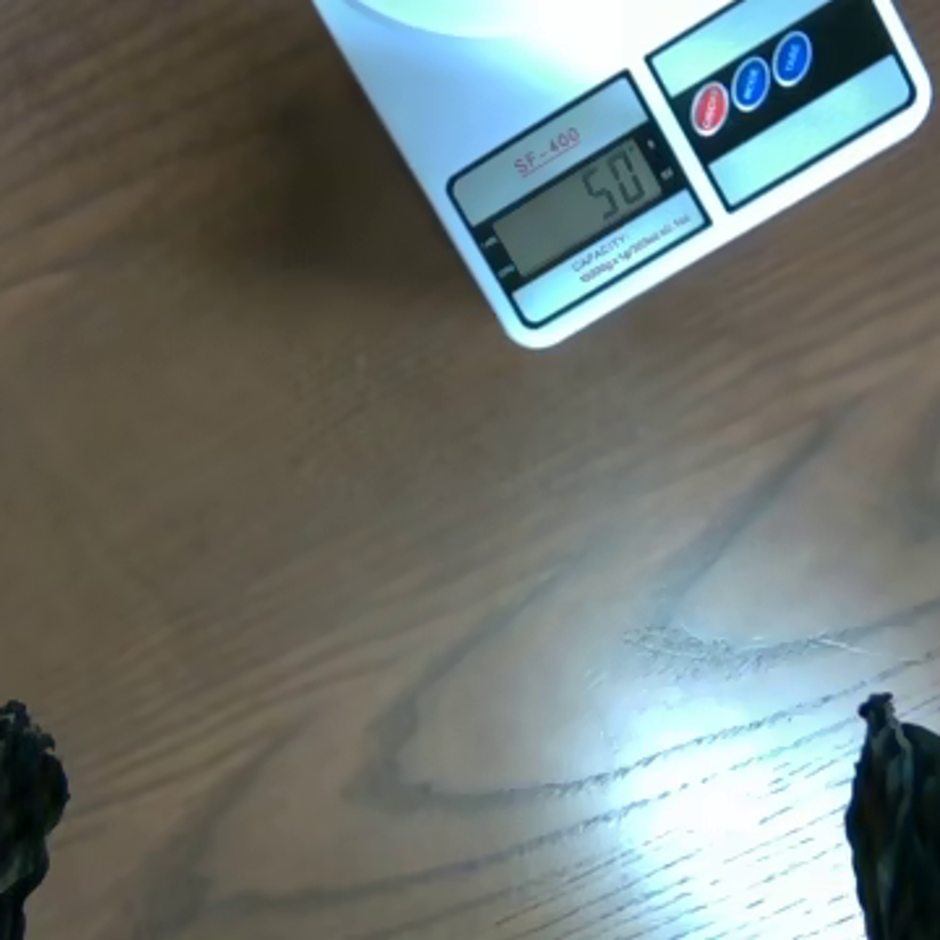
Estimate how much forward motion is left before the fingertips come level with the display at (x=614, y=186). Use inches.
8
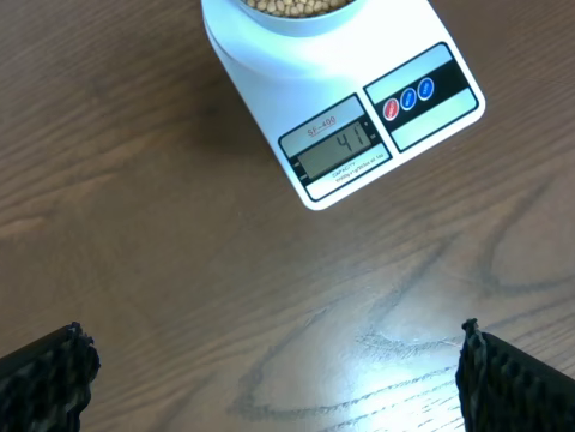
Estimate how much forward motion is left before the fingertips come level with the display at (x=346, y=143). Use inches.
8
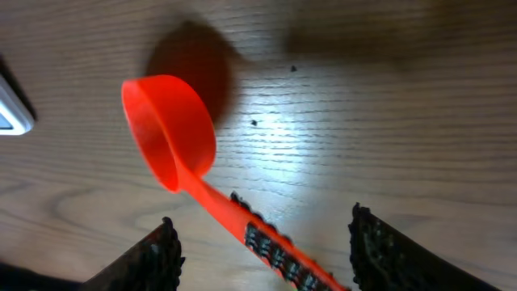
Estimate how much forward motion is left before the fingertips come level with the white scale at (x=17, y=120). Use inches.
4
